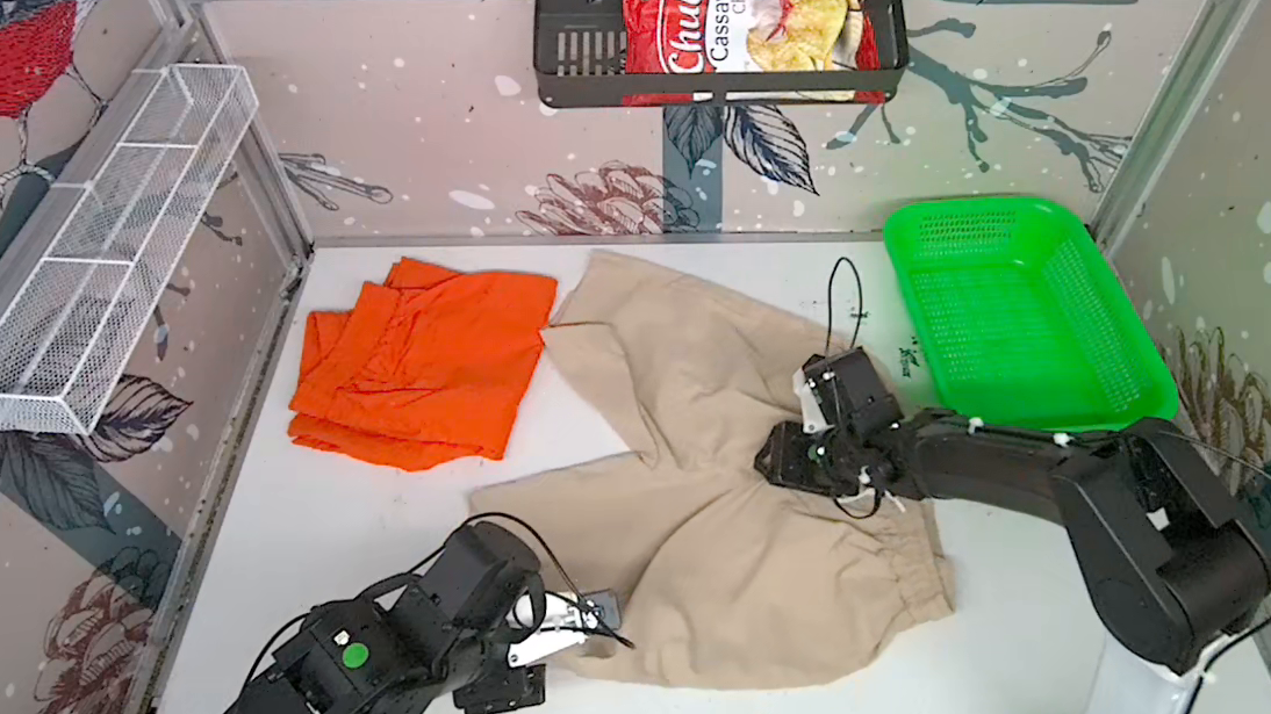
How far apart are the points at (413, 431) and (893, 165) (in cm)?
74.4
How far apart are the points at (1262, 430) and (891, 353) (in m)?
0.414
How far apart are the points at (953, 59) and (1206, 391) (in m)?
0.522
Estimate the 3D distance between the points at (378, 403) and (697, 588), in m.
0.429
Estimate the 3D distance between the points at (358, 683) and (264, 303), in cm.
81.9
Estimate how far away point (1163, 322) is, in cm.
114.1
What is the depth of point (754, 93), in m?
0.909
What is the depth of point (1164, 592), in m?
0.495
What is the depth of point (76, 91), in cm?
83.1
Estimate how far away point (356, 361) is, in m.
1.067
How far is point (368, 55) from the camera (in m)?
1.045
